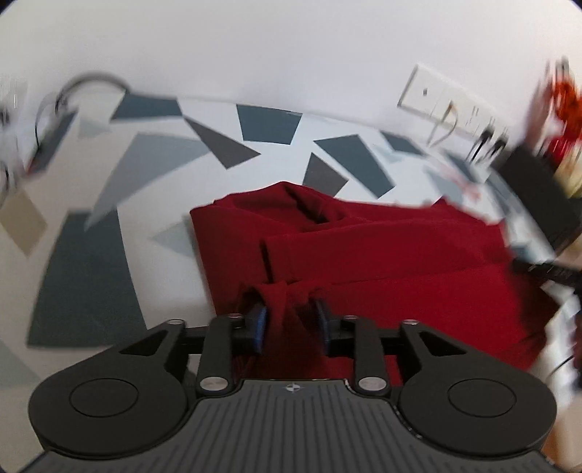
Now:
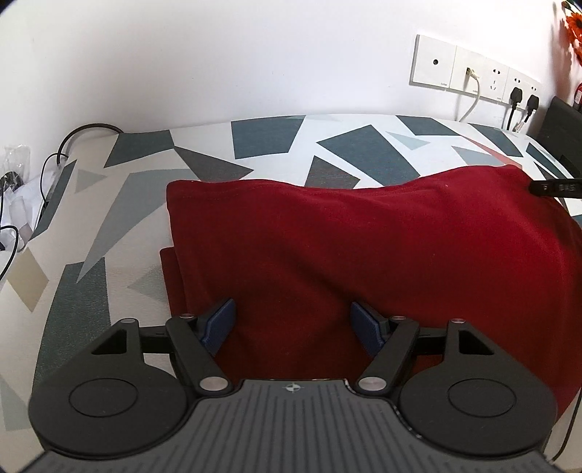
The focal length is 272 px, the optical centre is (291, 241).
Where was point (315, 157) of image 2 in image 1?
[312, 154]
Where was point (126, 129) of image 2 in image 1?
[134, 88]
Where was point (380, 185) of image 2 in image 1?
[365, 191]
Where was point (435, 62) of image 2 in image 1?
[425, 92]
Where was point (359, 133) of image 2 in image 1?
[348, 140]
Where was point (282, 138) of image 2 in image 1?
[283, 130]
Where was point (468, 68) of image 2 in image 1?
[452, 102]
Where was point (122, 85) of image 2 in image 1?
[142, 45]
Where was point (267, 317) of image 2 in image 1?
[294, 275]
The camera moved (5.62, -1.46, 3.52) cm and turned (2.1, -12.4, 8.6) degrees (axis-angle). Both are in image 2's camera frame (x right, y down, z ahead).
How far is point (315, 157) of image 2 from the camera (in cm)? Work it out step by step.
In image 1: (312, 154)
Lens distortion: small
Without the rotation = (312, 154) rotated by (-2.1, 12.4, -8.6) degrees = (359, 155)
Shift in x = 359 - 315 = 44 px
Pixels from centre = 359 - 291 = 68 px
Depth = (focal length × move right - pixels from centre × move ahead) / shift = (272 × 5.62 - 68 × 3.52) / 44 = (1528.64 - 239.36) / 44 = 1289.28 / 44 = 29.3 cm
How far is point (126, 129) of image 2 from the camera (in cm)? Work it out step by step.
In image 1: (134, 88)
Lens distortion: too large to triangulate
Depth ≈ 33.7 cm
